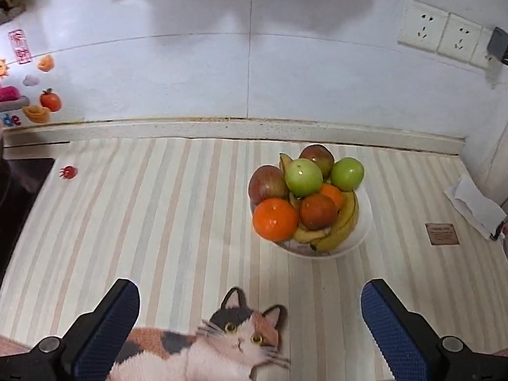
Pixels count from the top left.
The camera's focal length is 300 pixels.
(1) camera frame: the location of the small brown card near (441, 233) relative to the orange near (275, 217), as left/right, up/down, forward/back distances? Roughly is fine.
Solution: right by 33 cm, then down by 4 cm, then forward by 8 cm
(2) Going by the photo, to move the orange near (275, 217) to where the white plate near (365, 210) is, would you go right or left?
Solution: right
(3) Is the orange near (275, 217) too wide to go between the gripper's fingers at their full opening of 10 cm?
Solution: no
